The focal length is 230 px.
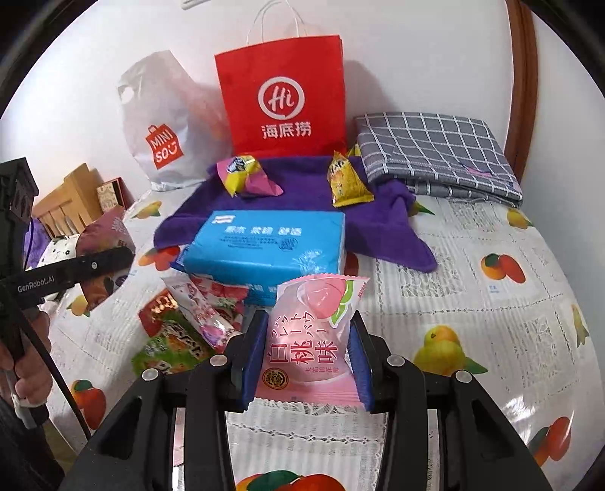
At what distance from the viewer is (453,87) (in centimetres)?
35.2

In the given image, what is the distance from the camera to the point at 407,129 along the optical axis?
0.405 m

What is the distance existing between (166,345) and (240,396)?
12.3 centimetres

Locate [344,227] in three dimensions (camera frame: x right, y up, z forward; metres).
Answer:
(0.036, 0.029, 0.223)

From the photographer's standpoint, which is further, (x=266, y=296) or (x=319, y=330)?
(x=266, y=296)

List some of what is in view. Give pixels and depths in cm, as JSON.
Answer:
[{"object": "grey checked cloth", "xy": [434, 151], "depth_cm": 36.2}, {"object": "purple towel", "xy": [302, 177], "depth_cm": 41.3}, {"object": "red paper bag", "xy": [284, 102], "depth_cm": 34.5}, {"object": "blue tissue pack", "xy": [264, 241], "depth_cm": 20.8}, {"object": "pale pink peach-flavour packet", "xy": [311, 333], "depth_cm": 10.0}]

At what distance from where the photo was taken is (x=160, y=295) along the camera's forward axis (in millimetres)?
218

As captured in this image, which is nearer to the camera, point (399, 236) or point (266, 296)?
point (266, 296)

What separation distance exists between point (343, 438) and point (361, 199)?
30.6 cm

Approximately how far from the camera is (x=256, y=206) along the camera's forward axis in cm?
35.5

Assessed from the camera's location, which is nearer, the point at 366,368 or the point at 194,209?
the point at 366,368

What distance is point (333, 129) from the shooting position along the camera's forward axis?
0.376 meters

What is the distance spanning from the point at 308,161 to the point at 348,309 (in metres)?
0.364

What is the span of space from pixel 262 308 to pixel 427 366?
0.166 metres

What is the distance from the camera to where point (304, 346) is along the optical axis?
0.320 ft

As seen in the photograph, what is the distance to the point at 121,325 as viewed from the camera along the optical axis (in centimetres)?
21.4

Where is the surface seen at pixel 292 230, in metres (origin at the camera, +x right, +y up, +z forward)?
(-0.014, 0.025, 0.215)

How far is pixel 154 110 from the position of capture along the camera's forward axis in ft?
1.021
